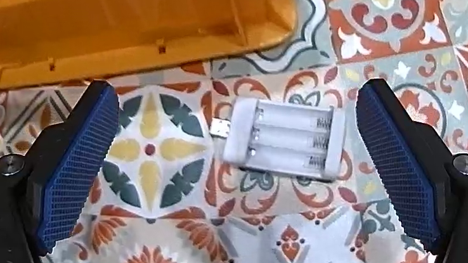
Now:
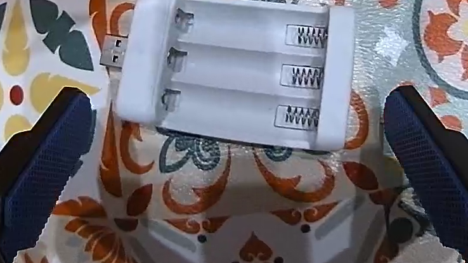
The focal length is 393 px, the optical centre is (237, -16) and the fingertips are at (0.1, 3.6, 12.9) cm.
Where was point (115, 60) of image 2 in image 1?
[219, 132]
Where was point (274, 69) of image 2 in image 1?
[304, 138]
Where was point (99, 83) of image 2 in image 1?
[207, 144]
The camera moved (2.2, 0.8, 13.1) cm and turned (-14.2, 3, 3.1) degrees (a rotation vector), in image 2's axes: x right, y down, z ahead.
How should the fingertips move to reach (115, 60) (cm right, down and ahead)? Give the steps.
Same point in image 1: (219, 132)
Lens distortion: small
With the camera's turn undone = (219, 132) rotated by (14.2, -3, -3.1) degrees = (205, 30)
Parallax in x = 205 − 115 = 90 px
Pixels from centre = 205 − 237 = -32 px
Depth = (focal length × move right − pixels from centre × move ahead) / parallax = (393 × 2.2 − (-32) × 13.1) / 90 = (864.6 − (-419.2)) / 90 = 1283.8 / 90 = 14.3 cm
Right of the camera ≈ -4.6 cm
Down from the camera ≈ 2.9 cm
Offset = (right, down, depth) − fingertips = (-4.6, 2.9, 14.3) − (0.1, 3.6, 12.9) = (-4.7, -0.7, 1.4) cm
Between the fingers? maybe
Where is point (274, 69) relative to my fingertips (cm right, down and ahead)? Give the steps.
Same point in image 1: (304, 138)
Lens distortion: too large to triangulate
Depth ≈ 12.7 cm
Right of the camera = (x − centre x) × depth / focal length = (274 − 237) × 12.7 / 393 = 1.2 cm
Down from the camera = (y − centre y) × depth / focal length = (69 − (-16)) × 12.7 / 393 = 2.7 cm
Offset = (right, down, depth) − fingertips = (1.2, 2.7, 12.7) − (0.1, 3.6, 12.9) = (1.1, -0.9, -0.2) cm
Between the fingers? yes
